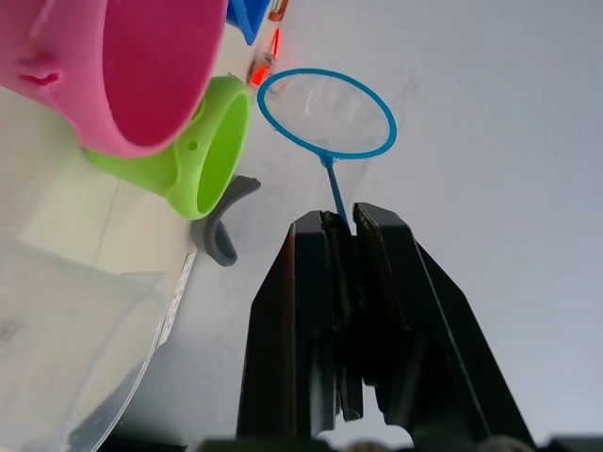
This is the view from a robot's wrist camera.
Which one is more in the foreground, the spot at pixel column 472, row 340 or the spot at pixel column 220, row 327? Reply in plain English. The spot at pixel column 472, row 340 sits closer.
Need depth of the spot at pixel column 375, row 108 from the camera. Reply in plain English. The spot at pixel column 375, row 108 sits about 19.8cm away.
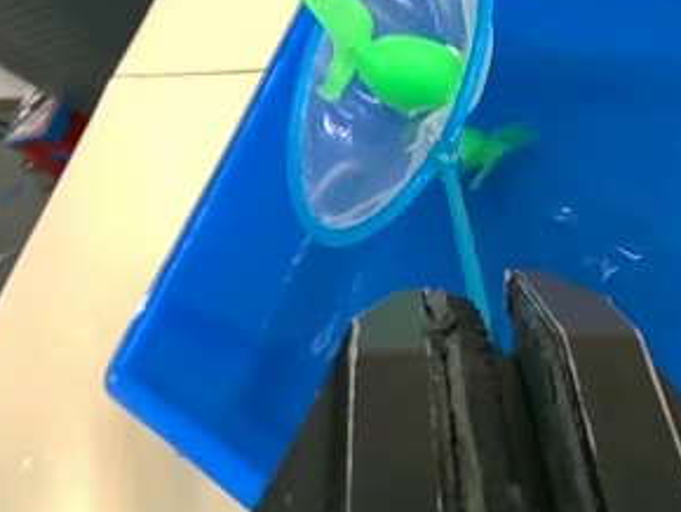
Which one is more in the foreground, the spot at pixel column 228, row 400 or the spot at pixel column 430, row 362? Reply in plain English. The spot at pixel column 430, row 362 sits closer.
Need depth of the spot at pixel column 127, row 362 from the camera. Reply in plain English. The spot at pixel column 127, row 362 sits about 35.6cm away.
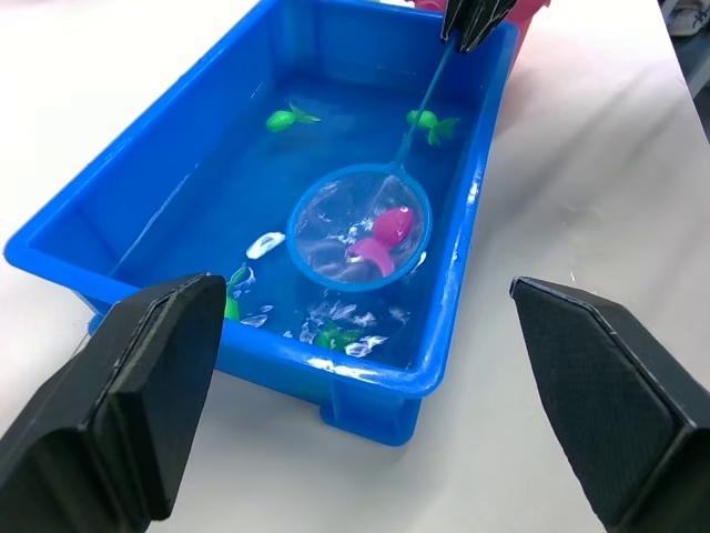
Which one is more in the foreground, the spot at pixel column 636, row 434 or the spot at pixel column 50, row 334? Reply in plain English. The spot at pixel column 636, row 434 sits closer.
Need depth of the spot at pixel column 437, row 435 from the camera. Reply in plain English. The spot at pixel column 437, row 435 sits about 20.7cm away.
